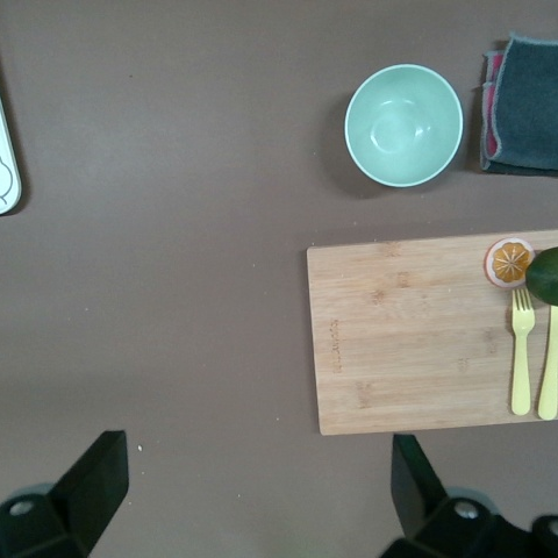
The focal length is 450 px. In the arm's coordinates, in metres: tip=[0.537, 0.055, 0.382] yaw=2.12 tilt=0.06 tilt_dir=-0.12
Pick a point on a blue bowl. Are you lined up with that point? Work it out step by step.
Blue bowl: pixel (402, 119)
Spot straight below the gripper: (293, 278)
Gap right in the picture ~ 0.121 m
Gap up in the picture ~ 0.178 m
Picture right, in the arm's axes = (cos(yaw), sin(yaw)) = (cos(2.12), sin(2.12)) = (-0.522, 0.853)
Picture up, in the arm's axes = (-sin(yaw), cos(yaw)) = (-0.853, -0.522)
Move = gap right * picture right + gap up * picture up = 0.121 * (-0.522, 0.853) + 0.178 * (-0.853, -0.522) = (-0.215, 0.010) m
Goal = tip + move = (0.537, 0.055) + (-0.215, 0.010) = (0.322, 0.065) m
Length of the move = sqrt((-0.215)**2 + 0.010**2) = 0.215 m
Lined up (within 0.02 m)? 0.215 >= 0.02, so no
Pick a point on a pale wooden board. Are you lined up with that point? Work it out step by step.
Pale wooden board: pixel (413, 334)
Spot straight below the gripper: (293, 278)
Gap right in the picture ~ 0.142 m
Gap up in the picture ~ -0.066 m
Picture right, in the arm's axes = (cos(yaw), sin(yaw)) = (cos(2.12), sin(2.12)) = (-0.522, 0.853)
Picture up, in the arm's axes = (-sin(yaw), cos(yaw)) = (-0.853, -0.522)
Move = gap right * picture right + gap up * picture up = 0.142 * (-0.522, 0.853) + (-0.066) * (-0.853, -0.522) = (-0.018, 0.156) m
Goal = tip + move = (0.537, 0.055) + (-0.018, 0.156) = (0.519, 0.211) m
Length of the move = sqrt((-0.018)**2 + 0.156**2) = 0.157 m
Lined up (within 0.02 m)? 0.157 >= 0.02, so no
